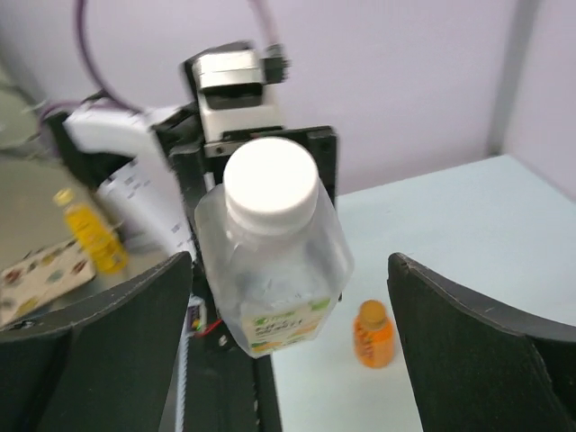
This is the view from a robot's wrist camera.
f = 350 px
- If this image were projected onto a thin translucent screen, which side of the small orange bottle at column 373, row 326 would the white cap at column 271, row 175 seem to be on, right or left, to someone standing beside the projector?
= left
- Which way in the image would the white cap at column 271, row 175 need to slide to cover the small orange bottle at column 373, row 326, right or left?
= right
- Cutting a taut straight cable from the camera to each object, which object, the white cap at column 271, row 175 or the small orange bottle at column 373, row 326, gets the longer cable?
= the small orange bottle
- Reading the image from its top edge downward, does the small orange bottle at column 373, row 326 come after the white cap at column 271, row 175?
= yes
